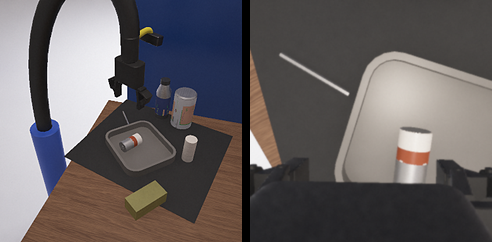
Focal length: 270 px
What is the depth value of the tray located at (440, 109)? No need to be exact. 28 centimeters
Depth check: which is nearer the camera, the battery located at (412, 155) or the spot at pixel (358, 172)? The battery located at (412, 155)
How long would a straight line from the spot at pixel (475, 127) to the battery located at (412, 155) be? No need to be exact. 8 centimeters
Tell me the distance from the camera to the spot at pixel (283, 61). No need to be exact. 29 centimeters
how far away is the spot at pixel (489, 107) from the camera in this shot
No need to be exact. 28 centimeters
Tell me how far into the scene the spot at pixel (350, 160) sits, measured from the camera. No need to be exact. 30 centimeters
